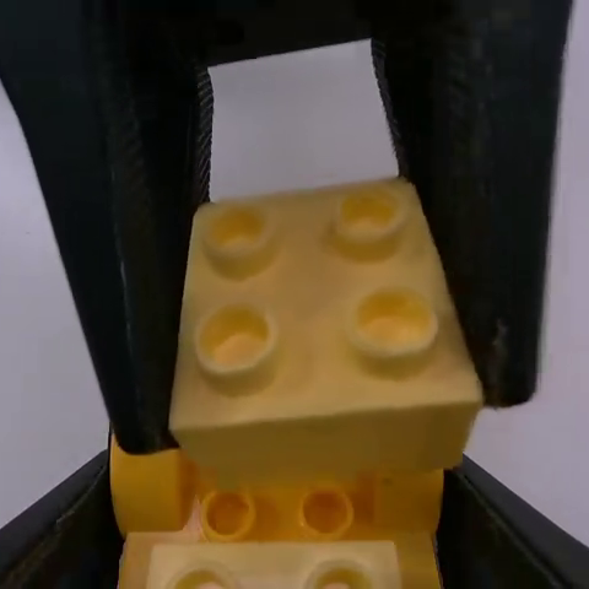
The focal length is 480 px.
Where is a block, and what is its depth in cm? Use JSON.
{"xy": [323, 367], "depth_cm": 5.5}
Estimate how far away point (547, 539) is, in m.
0.060
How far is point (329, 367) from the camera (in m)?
0.055
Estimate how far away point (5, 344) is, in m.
0.134
